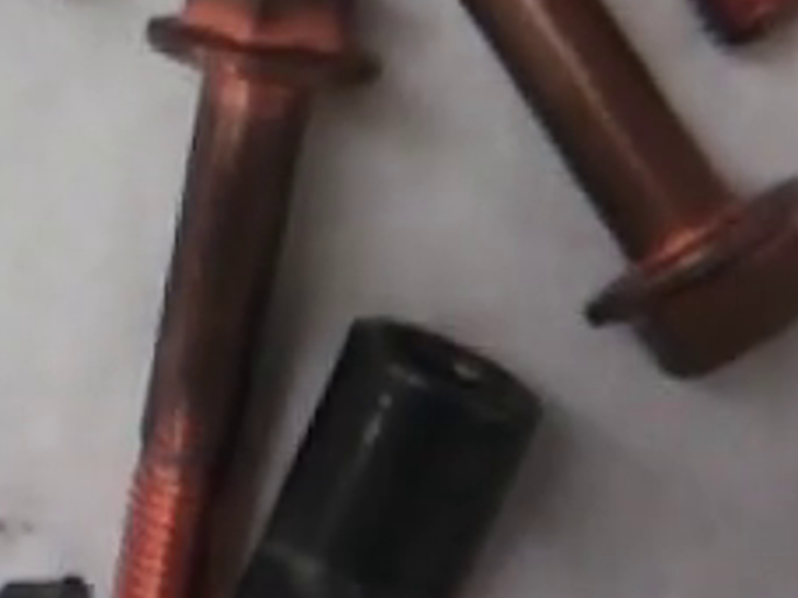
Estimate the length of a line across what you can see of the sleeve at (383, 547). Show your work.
Physical size ≈ 1.7 cm
Edge pixels: (278, 501), (457, 580)
Size in the image = √((457 - 278)² + (580 - 501)²) = 196 px
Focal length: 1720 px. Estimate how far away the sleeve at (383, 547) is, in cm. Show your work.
Depth = focal length · physical size / size in the image = 1720 · 1.7 / 196 = 14.9 cm
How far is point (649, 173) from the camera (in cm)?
14.3
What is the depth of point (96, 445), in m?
0.17
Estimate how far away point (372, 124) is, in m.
0.16
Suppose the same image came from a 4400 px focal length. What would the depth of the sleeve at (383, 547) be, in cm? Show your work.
Depth = focal length · physical size / size in the image = 4400 · 1.7 / 196 = 38.2 cm
